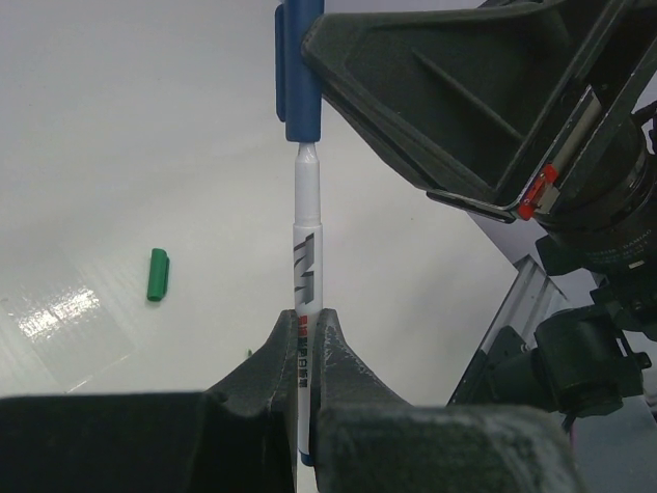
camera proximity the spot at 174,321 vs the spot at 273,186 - The spot at 174,321
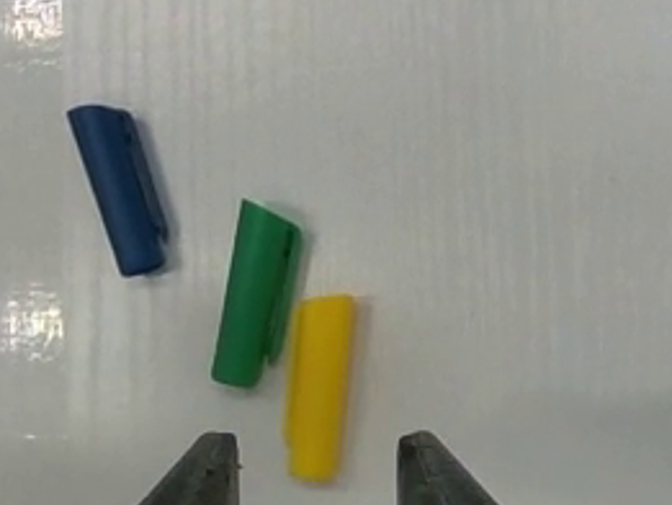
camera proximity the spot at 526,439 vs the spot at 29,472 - The spot at 526,439
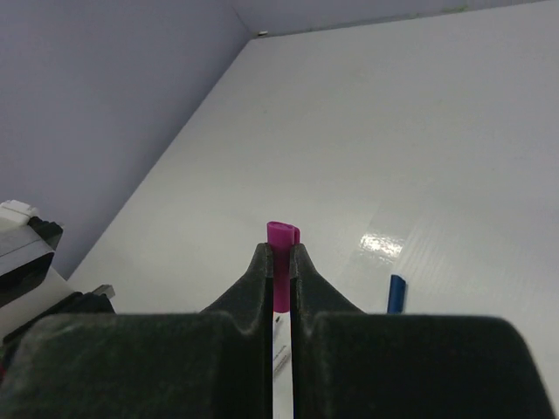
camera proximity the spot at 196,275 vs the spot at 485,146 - The spot at 485,146
